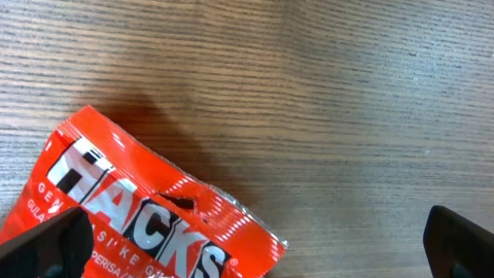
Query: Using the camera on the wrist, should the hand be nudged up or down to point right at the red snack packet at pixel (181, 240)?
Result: Down
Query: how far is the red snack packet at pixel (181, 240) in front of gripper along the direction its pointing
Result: 3.0cm
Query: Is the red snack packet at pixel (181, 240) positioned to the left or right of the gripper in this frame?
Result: Left
